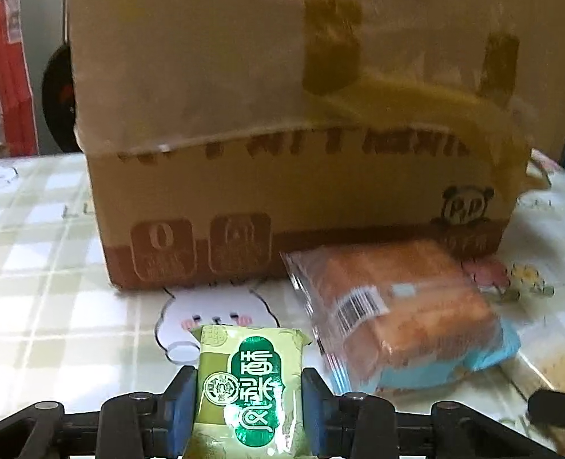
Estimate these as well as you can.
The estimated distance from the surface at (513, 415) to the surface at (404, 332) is 9.7 centimetres.
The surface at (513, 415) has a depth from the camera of 19.9 centimetres.
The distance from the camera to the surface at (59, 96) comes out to 120.2 centimetres.
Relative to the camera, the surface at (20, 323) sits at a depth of 22.2 centimetres.
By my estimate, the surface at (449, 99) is 22.9 centimetres from the camera.
